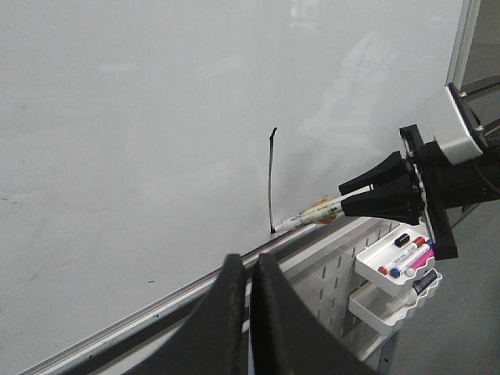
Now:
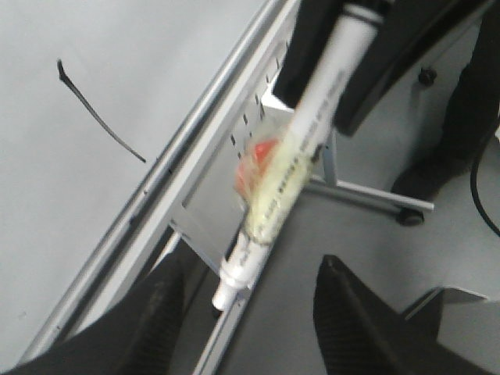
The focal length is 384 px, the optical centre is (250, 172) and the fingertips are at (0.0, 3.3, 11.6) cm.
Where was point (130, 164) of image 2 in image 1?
[265, 224]
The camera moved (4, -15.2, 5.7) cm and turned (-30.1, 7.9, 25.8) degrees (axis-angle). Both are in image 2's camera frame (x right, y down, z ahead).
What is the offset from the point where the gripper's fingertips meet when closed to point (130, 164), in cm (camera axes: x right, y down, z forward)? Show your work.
Same point in image 1: (265, 224)
Lens distortion: small
With the camera's turn undone = (265, 224) rotated by (30.1, -7.9, -25.8) degrees = (186, 21)
Disparity in y = 21 - 164 = -143 px
Pixels from centre = 21 - 172 = -151 px
Depth = (focal length * move down - pixels from centre * move ahead) / disparity = (384 * (-15.2) - (-151) * 5.7) / (-143) = (-5836.8 - (-860.7)) / (-143) = -4976.1 / (-143) = 34.8 cm
Right of the camera = (x - centre x) * depth / focal length = (130 - 250) * 34.8 / 384 = -10.9 cm
Down from the camera = (y - centre y) * depth / focal length = (164 - 172) * 34.8 / 384 = -0.7 cm
From the fingertips = (right, down, depth) - fingertips = (-10.9, -0.7, 34.8) - (0.0, 3.3, 11.6) = (-10.9, -4.0, 23.2) cm
If I closed now, would that point be between the fingertips? no
